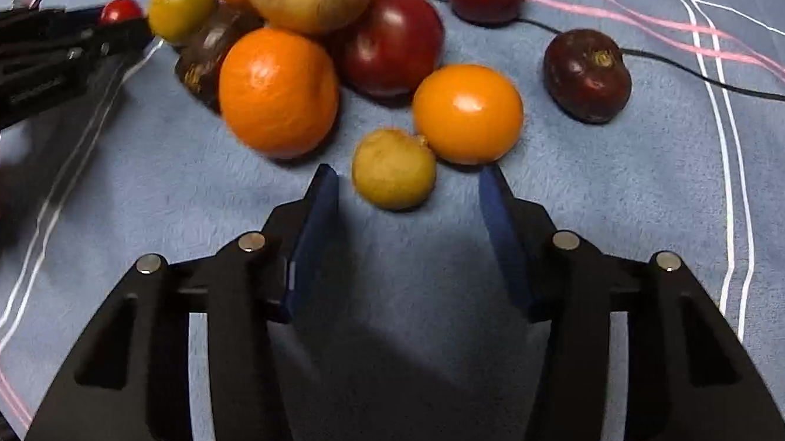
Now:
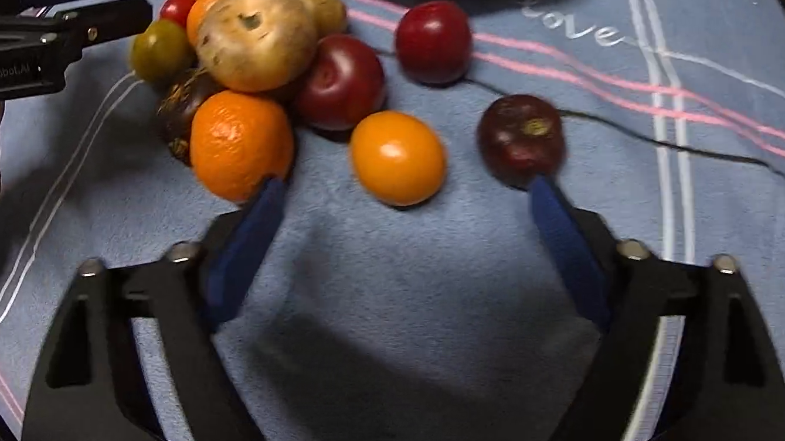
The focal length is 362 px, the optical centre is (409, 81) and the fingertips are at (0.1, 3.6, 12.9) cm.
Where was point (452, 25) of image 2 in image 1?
out of view
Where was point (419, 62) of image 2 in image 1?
[475, 1]
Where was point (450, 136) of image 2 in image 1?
[516, 74]
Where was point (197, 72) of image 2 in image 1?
[231, 20]
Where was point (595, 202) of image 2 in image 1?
[660, 134]
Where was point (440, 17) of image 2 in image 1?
out of view
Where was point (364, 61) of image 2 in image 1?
[416, 6]
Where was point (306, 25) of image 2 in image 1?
out of view
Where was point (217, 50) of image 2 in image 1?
out of view
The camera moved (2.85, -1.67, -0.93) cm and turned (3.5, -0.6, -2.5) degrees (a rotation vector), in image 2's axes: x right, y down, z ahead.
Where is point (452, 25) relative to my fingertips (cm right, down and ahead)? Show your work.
Match in image 1: out of view, so can't triangulate
Depth ~ 16.1 cm
Right of the camera = (x - centre x) * depth / focal length = (452 - 409) * 16.1 / 362 = 1.9 cm
Down from the camera = (y - centre y) * depth / focal length = (25 - 81) * 16.1 / 362 = -2.5 cm
Offset = (right, down, depth) - fingertips = (1.9, -2.5, 16.1) - (0.1, 3.6, 12.9) = (1.8, -6.1, 3.2) cm
If I closed now, would that point be between the fingertips? no
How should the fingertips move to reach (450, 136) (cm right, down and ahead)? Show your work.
Match in image 1: (516, 74)
Lens distortion: small
Corrected for the turn = (516, 74) rotated by (-3.5, 0.6, 2.5) degrees = (520, 101)
Shift in x = 520 - 450 = 70 px
Pixels from centre = 520 - 409 = 111 px
Depth = (focal length * move right - pixels from centre * move ahead) / shift = (362 * 2.85 - 111 * (-0.93)) / 70 = (1031.7 - (-103.23)) / 70 = 1134.93 / 70 = 16.2 cm
Right of the camera = (x - centre x) * depth / focal length = (450 - 409) * 16.2 / 362 = 1.8 cm
Down from the camera = (y - centre y) * depth / focal length = (136 - 81) * 16.2 / 362 = 2.5 cm
Offset = (right, down, depth) - fingertips = (1.8, 2.5, 16.2) - (0.1, 3.6, 12.9) = (1.7, -1.1, 3.3) cm
If I closed now, would that point be between the fingertips? no
